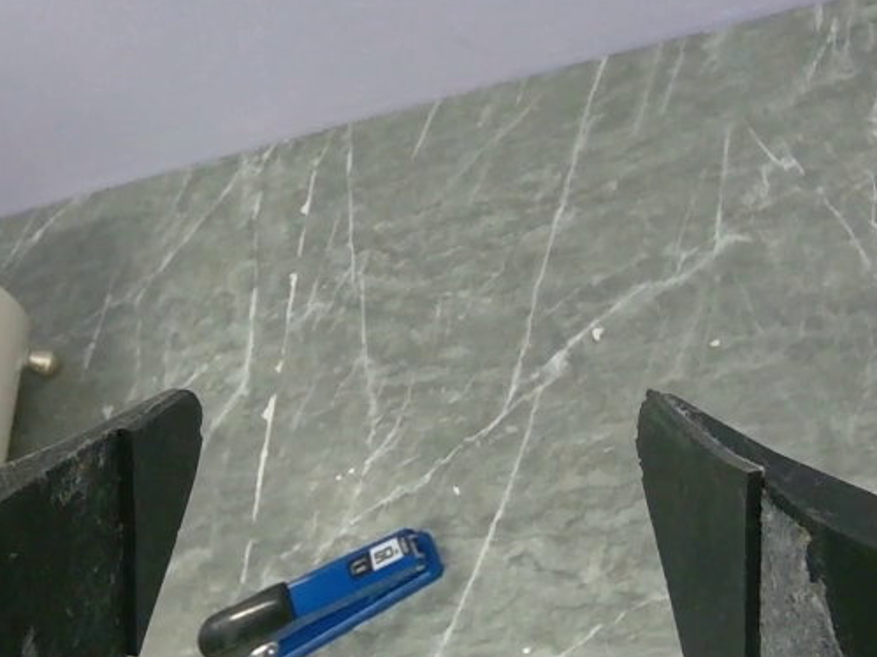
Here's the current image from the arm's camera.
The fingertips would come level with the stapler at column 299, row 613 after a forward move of 74 mm.
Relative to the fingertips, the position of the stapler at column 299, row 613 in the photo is lower.
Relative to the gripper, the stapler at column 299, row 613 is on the left.
